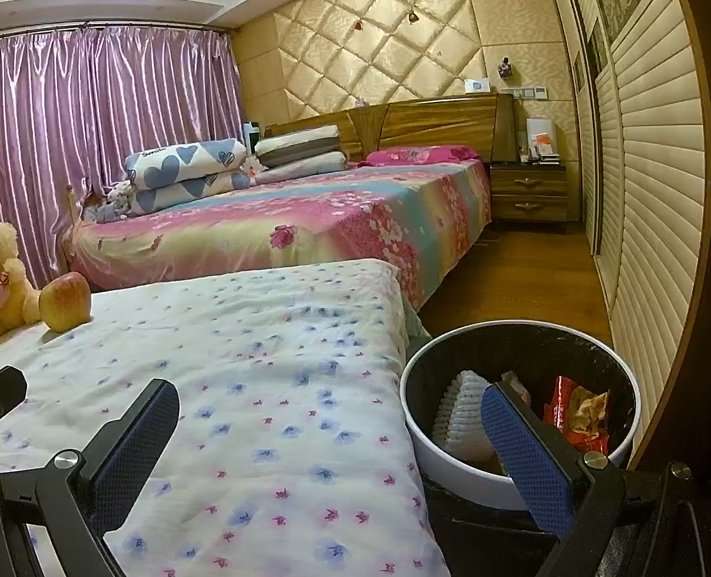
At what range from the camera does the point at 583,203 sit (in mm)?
2182

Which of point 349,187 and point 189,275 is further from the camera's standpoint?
point 349,187

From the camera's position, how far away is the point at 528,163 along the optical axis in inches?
82.30

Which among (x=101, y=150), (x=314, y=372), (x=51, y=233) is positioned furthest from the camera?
(x=101, y=150)

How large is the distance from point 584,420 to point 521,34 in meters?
2.733

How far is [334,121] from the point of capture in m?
2.784

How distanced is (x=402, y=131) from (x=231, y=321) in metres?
2.509

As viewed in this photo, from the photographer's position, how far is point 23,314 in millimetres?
443

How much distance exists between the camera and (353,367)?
0.271 meters

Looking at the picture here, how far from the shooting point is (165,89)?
8.191ft

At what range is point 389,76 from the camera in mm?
2548

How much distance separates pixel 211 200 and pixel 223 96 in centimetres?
217.3

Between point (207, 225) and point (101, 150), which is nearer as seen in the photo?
point (207, 225)

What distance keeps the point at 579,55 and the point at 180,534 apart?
239.5 cm

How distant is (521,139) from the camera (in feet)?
7.221

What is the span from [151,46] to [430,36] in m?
2.350

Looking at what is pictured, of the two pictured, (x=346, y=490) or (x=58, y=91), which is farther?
(x=58, y=91)

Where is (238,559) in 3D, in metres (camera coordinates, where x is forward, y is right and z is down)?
(0.131, -0.053, 0.130)

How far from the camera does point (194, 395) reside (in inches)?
10.25

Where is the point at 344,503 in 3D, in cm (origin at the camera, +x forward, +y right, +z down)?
(16.3, -0.4, 11.0)

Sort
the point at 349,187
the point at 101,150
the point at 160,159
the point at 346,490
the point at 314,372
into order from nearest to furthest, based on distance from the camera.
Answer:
the point at 346,490 < the point at 314,372 < the point at 349,187 < the point at 160,159 < the point at 101,150

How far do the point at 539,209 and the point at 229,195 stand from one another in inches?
72.34

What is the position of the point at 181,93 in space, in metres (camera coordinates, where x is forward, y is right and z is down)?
(2.649, -1.533, -1.752)
